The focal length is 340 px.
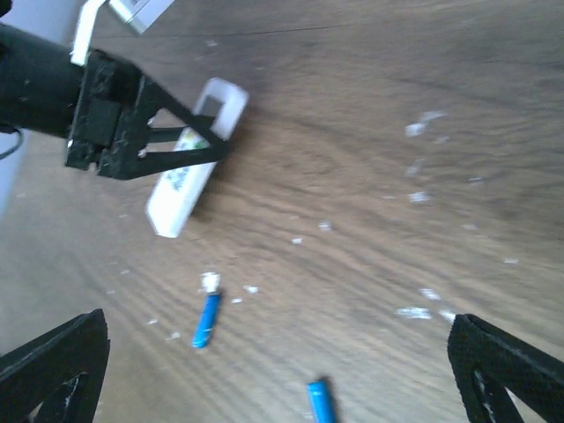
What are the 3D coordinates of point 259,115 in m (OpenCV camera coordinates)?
(-0.017, -0.080, 0.288)

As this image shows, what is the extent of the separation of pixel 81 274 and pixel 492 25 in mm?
445

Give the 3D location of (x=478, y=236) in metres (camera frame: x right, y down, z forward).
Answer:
(0.106, 0.014, 0.183)

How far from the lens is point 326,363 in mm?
216

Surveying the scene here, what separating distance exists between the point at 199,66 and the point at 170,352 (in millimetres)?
274

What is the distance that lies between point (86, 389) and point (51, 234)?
454 mm

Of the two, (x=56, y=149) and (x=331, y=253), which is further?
(x=56, y=149)

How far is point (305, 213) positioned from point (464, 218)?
10.1 cm

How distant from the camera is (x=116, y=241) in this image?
36.9cm

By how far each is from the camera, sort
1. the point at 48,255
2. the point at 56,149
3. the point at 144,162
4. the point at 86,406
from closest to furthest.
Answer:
the point at 86,406
the point at 144,162
the point at 48,255
the point at 56,149

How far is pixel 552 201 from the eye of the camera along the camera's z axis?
0.168m

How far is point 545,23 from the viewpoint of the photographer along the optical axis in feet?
0.604

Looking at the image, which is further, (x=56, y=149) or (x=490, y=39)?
(x=56, y=149)

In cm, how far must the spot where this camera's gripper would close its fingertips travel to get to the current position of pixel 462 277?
13.0

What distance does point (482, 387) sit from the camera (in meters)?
0.073

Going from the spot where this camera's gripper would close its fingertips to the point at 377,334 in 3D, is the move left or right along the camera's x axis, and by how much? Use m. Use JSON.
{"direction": "right", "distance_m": 0.056}

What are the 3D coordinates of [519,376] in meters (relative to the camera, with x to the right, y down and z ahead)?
(0.045, 0.031, 0.064)

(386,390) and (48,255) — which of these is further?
(48,255)

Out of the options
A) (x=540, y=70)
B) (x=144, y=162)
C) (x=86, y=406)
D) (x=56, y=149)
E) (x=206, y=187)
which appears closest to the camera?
(x=86, y=406)

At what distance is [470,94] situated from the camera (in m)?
0.198

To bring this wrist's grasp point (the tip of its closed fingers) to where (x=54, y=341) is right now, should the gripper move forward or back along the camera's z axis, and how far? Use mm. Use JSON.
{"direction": "back", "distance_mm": 20}

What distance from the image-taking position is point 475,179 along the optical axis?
7.43 inches

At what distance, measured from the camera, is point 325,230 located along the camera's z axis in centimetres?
23.4

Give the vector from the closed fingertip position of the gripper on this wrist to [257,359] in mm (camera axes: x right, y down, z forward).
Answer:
(-18, 71, 150)

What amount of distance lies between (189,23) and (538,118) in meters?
0.341

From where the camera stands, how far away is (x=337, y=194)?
0.234 metres

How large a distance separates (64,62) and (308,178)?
0.168m
